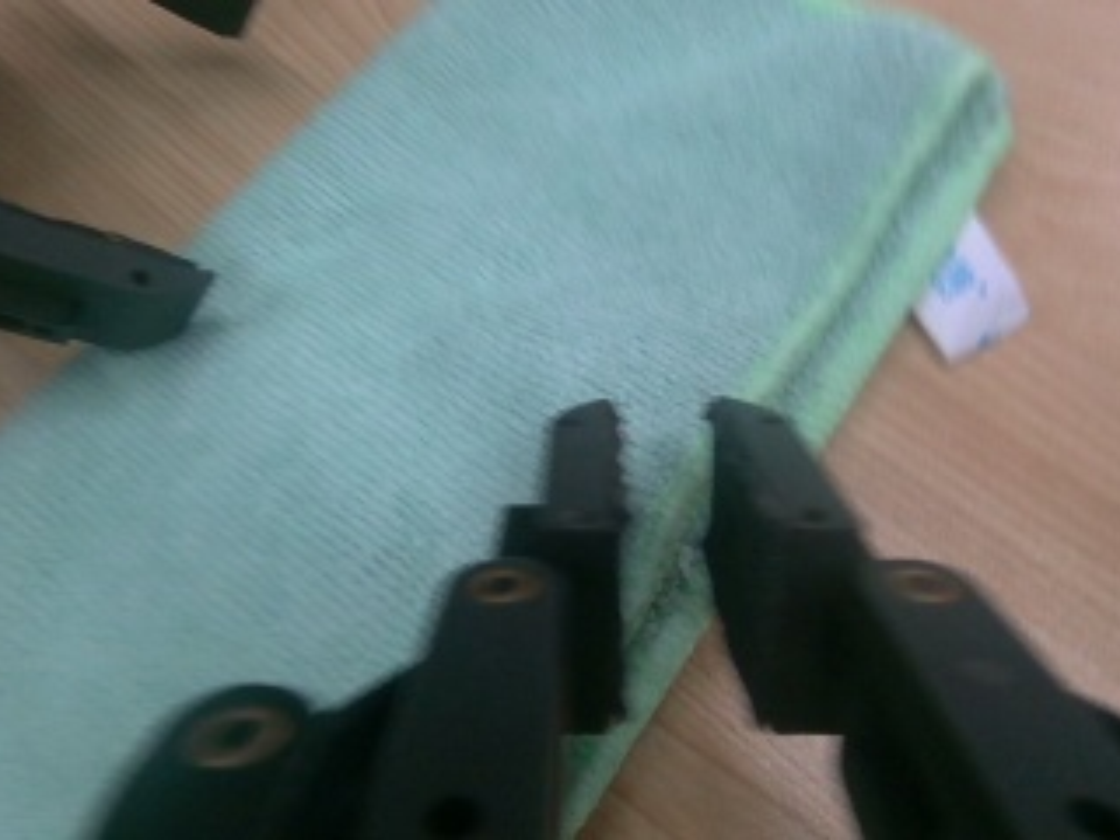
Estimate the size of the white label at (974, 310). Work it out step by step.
Actual span ≈ 1.9 cm
Endpoints: (941, 259), (994, 341)
Apparent span = √((994 - 941)² + (341 - 259)²) = 98 px
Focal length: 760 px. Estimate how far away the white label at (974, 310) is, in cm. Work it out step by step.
Distance = focal length × actual span / apparent span = 760 × 1.9 / 98 = 14.7 cm
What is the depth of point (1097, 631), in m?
0.12
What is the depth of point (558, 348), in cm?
13.3
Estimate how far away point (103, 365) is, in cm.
13.5
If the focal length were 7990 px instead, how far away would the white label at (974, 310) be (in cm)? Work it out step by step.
Distance = focal length × actual span / apparent span = 7990 × 1.9 / 98 = 154.9 cm
